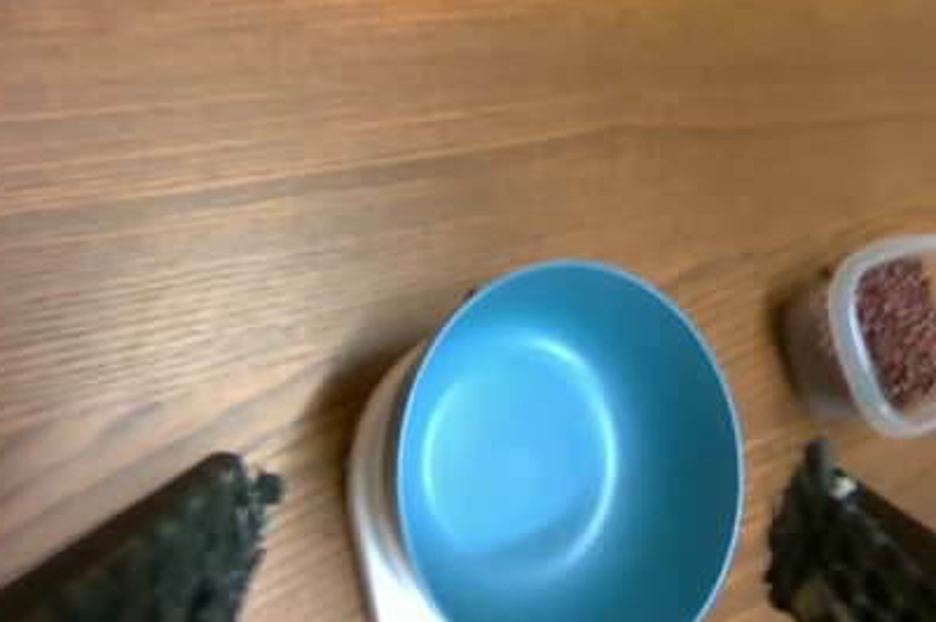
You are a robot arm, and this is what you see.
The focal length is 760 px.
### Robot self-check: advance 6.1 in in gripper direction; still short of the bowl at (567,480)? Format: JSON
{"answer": true}

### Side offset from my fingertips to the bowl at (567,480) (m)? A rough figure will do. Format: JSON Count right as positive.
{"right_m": 0.02}

